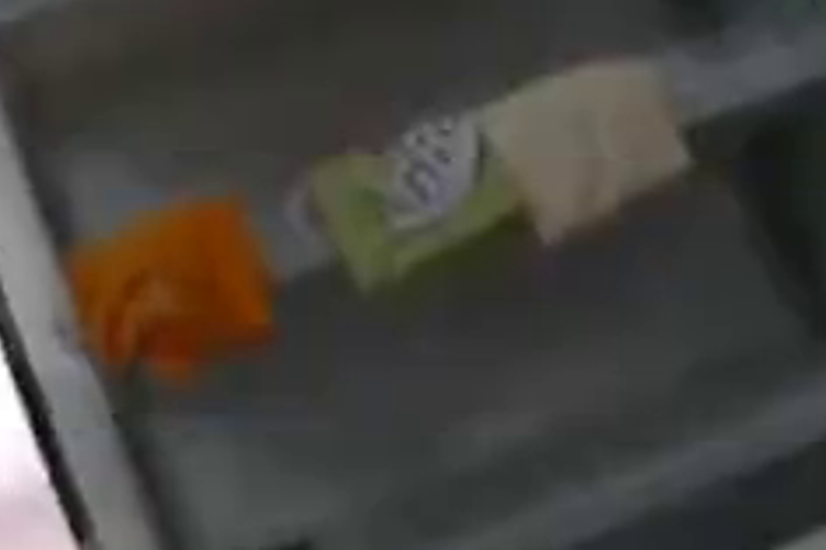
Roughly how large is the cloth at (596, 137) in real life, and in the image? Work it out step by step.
Physical size ≈ 18.7 cm
Endpoints: (514, 179), (668, 102)
Size in the image = √((668 - 514)² + (179 - 102)²) = 172 px
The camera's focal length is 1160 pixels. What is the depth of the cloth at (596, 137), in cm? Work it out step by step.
Distance from the camera = focal length · physical size / size in the image = 1160 · 18.7 / 172 = 126.1 cm
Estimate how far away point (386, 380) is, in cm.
153.0
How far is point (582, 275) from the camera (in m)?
1.573
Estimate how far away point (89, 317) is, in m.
1.126
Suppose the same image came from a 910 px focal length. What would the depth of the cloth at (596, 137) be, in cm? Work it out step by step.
Distance from the camera = focal length · physical size / size in the image = 910 · 18.7 / 172 = 98.9 cm
